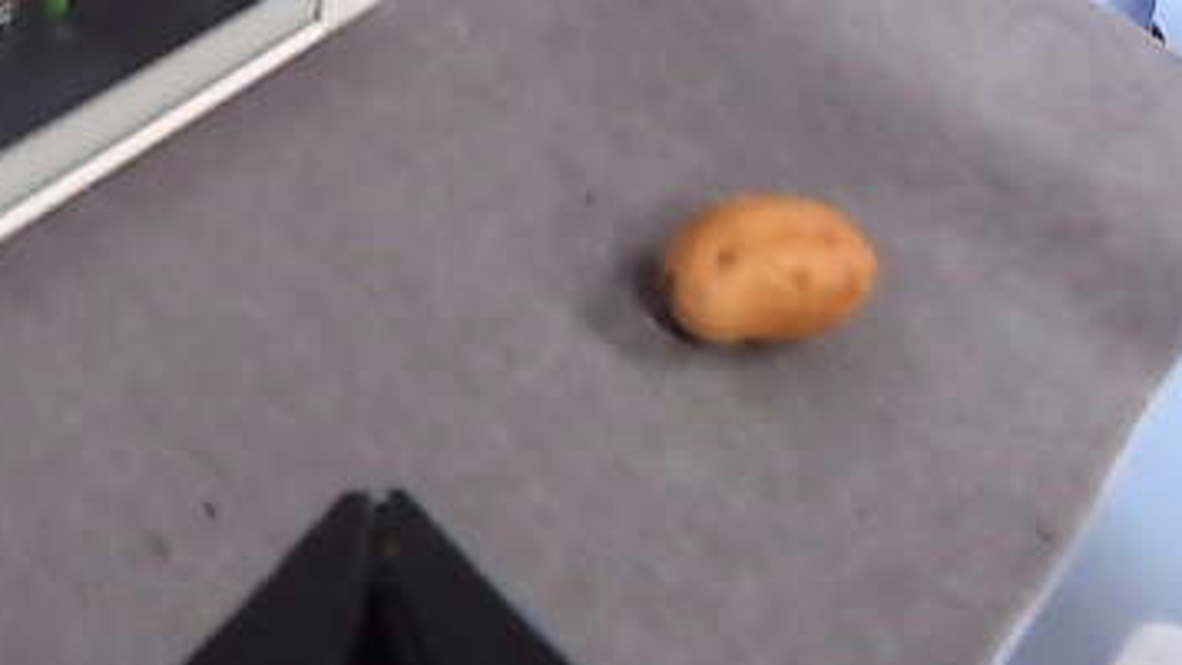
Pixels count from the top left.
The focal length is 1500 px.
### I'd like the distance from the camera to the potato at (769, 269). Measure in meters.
0.627 m

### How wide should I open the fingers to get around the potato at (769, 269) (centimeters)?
6.2 cm

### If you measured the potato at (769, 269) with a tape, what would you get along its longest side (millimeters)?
89 mm

